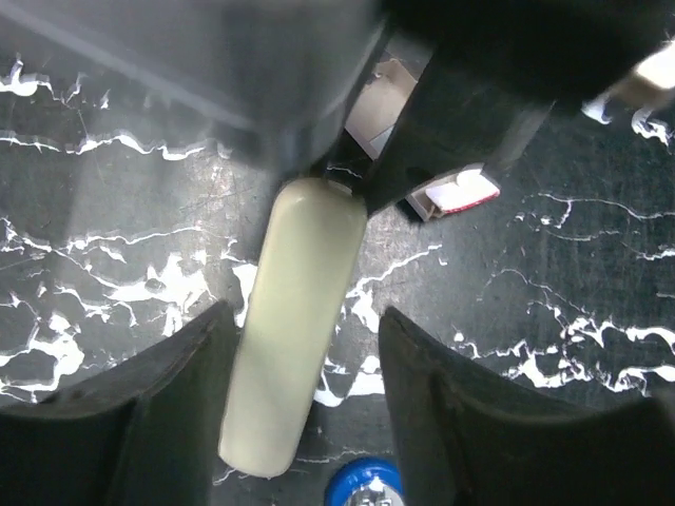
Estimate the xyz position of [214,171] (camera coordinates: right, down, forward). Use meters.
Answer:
(-0.055, -0.037, 0.202)

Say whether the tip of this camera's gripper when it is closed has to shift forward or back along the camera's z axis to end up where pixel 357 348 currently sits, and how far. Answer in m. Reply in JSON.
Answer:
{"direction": "forward", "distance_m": 0.054}

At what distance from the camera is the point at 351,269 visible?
140 millimetres

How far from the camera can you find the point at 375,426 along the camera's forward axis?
0.657 ft

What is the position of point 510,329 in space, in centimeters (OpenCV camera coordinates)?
(8.1, 3.6, 21.8)

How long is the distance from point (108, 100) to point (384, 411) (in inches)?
7.28

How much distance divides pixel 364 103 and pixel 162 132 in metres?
0.093

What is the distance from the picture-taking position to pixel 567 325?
0.734 ft

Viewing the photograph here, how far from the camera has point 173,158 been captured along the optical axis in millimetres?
200

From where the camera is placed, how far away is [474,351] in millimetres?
213

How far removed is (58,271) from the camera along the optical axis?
0.604 feet

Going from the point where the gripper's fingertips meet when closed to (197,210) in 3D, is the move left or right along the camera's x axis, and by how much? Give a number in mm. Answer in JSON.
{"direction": "left", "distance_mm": 51}

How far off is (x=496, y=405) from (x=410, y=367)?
0.035m

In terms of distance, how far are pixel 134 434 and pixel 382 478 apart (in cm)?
15.0

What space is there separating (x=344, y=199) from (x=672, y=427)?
0.109 m

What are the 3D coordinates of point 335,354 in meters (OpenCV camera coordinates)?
(-0.001, 0.045, 0.201)

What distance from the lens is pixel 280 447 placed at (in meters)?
0.153

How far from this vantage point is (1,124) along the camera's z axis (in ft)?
0.616

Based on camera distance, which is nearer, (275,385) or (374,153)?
(275,385)

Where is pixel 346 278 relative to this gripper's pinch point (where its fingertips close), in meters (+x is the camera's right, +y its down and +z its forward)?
(0.013, -0.011, -0.010)

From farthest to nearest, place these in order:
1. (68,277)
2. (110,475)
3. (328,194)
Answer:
(68,277)
(328,194)
(110,475)

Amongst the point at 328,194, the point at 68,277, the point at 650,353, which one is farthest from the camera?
the point at 650,353

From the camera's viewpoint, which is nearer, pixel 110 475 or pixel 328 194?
pixel 110 475

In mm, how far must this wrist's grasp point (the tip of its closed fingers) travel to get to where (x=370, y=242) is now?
71

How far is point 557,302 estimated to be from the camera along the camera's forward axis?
22.4 centimetres

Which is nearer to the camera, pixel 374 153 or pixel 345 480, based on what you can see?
pixel 345 480

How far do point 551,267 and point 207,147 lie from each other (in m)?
0.173
